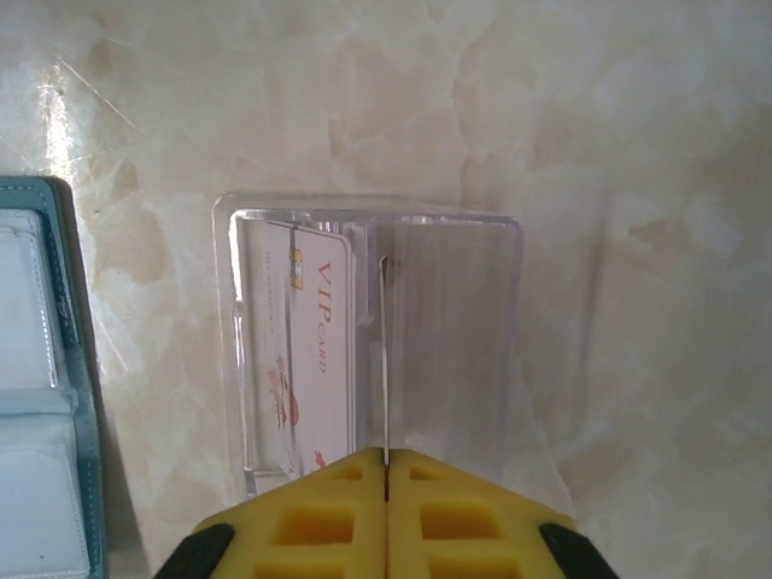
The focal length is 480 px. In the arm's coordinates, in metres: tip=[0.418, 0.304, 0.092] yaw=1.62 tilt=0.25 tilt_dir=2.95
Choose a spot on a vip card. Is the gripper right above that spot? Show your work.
Vip card: pixel (308, 350)
Where the gripper would land: (382, 418)
Offset right in the image ≈ -0.019 m
Offset up in the image ≈ 0.012 m
Image right, in the arm's axes = (cos(yaw), sin(yaw)) = (cos(1.62), sin(1.62)) = (-0.049, 0.999)
Image up, in the arm's axes = (-sin(yaw), cos(yaw)) = (-0.999, -0.049)
Move = offset right × image right + offset up × image up = -0.019 × (-0.049, 0.999) + 0.012 × (-0.999, -0.049) = (-0.011, -0.020) m
New position = tip + move = (0.418, 0.304) + (-0.011, -0.020) = (0.407, 0.284) m
Distance to move = √((-0.011)² + (-0.020)²) = 0.023 m
Lined up (within 0.02 m)? 0.023 ≥ 0.02, so no
